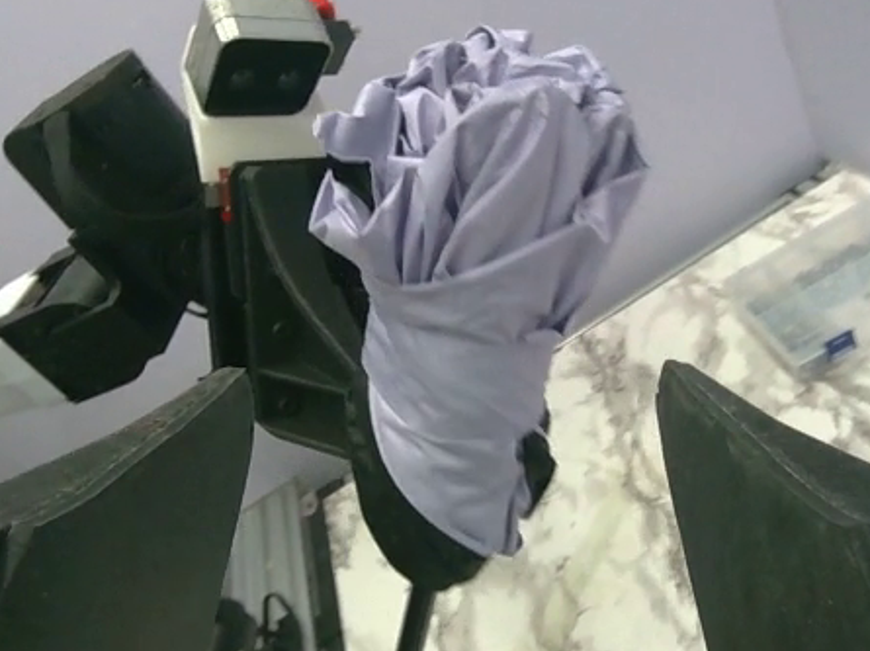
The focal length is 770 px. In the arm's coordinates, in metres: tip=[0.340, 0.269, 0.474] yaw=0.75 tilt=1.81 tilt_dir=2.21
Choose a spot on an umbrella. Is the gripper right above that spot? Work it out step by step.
Umbrella: at (501, 149)
Where the gripper would land: below the picture
Offset right in the picture ≈ 0.021 m
Offset up in the picture ≈ 0.039 m
Picture right, in the arm's axes = (cos(yaw), sin(yaw)) = (cos(0.75), sin(0.75)) = (0.732, 0.682)
Picture up, in the arm's axes = (-sin(yaw), cos(yaw)) = (-0.682, 0.732)
Move = offset right × picture right + offset up × picture up = 0.021 × (0.732, 0.682) + 0.039 × (-0.682, 0.732) = (-0.011, 0.043) m
Target = tip + move = (0.340, 0.269) + (-0.011, 0.043) = (0.329, 0.312) m
Length of the move = √((-0.011)² + 0.043²) = 0.044 m
Lined up (within 0.02 m)? 0.044 ≥ 0.02, so no
